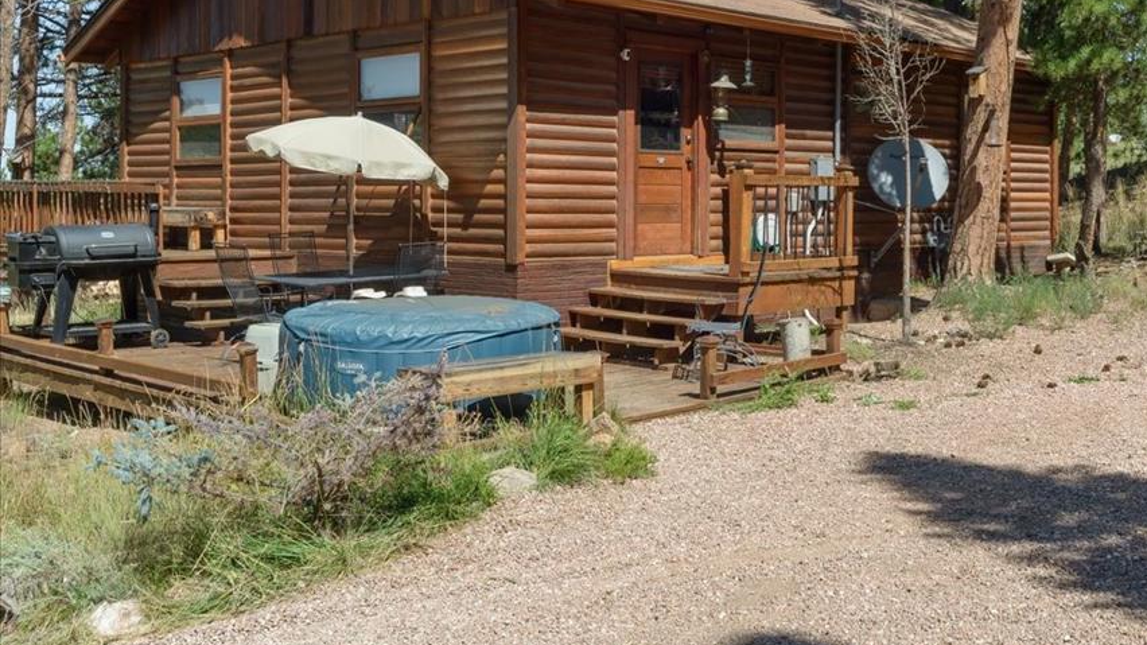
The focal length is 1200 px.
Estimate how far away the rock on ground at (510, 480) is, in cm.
608.2
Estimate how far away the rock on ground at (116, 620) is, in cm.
487.5
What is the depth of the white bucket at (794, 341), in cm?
931.2
